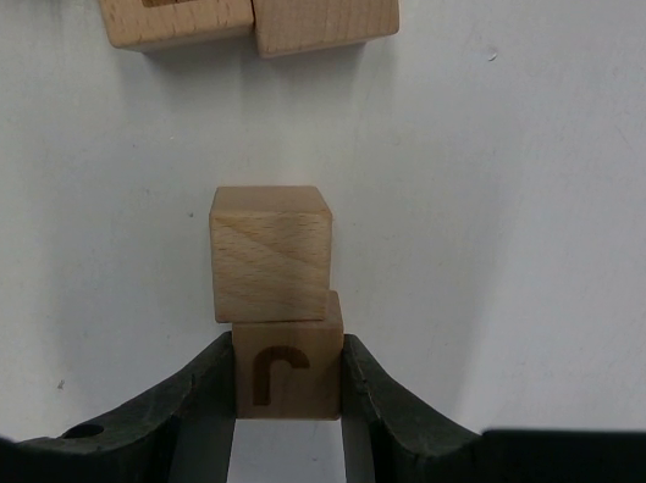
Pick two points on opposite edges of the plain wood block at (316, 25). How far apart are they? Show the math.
True size ~ 3.0 cm
Endpoints: (255, 25), (398, 25)
Apparent size = 398 - 255 = 143 px
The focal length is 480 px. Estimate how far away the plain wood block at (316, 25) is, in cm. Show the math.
Depth = focal length * true size / apparent size = 480 * 3.0 / 143 = 10.1 cm
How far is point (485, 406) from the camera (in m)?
0.183
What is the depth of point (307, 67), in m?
0.128
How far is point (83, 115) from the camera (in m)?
0.127
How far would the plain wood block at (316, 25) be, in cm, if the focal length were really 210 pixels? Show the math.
Depth = focal length * true size / apparent size = 210 * 3.0 / 143 = 4.4 cm
